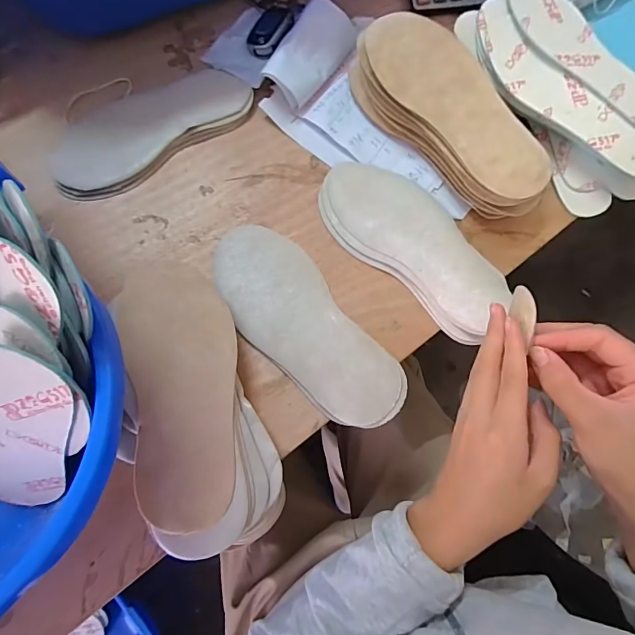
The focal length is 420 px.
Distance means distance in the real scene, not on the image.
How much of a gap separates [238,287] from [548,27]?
411 mm

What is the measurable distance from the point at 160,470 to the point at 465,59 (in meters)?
0.500

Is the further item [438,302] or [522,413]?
[438,302]

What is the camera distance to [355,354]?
39.1 cm

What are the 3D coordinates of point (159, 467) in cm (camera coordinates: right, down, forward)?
(-12.9, 12.3, 32.9)

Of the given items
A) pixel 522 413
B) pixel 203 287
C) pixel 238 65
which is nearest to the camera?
pixel 522 413

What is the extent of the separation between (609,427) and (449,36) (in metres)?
0.421

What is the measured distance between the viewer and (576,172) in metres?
0.473

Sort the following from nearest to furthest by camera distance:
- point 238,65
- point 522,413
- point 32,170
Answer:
point 522,413 < point 32,170 < point 238,65

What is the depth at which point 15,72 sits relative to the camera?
51.3cm

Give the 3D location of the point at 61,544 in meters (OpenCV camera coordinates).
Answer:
(-0.134, 0.119, 0.207)

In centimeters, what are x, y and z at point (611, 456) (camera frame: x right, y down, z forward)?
(17.8, 8.6, 25.7)

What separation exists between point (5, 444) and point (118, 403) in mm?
100

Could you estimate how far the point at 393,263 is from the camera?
1.432ft

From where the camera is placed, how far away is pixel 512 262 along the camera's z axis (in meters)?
0.453

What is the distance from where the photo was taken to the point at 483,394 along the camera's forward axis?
0.962 ft

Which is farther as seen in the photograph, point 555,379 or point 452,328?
point 452,328

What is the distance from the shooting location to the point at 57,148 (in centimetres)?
46.5

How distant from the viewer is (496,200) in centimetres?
42.9

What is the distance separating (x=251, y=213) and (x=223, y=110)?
0.131m

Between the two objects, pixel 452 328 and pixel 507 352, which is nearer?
pixel 507 352

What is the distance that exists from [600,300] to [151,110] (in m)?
1.137

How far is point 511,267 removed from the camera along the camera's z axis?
1.477ft
